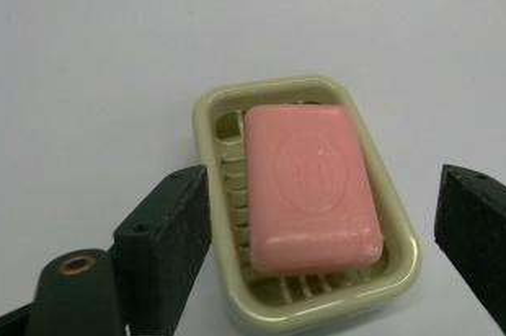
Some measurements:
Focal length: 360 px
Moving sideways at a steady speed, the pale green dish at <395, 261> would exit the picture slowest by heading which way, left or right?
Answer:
Left
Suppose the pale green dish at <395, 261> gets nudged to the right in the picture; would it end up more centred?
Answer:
No
